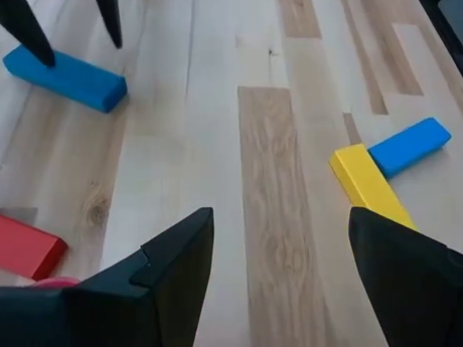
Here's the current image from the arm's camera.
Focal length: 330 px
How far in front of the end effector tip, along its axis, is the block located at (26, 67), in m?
Close to 0.160m.
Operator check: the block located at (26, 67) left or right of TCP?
Left.
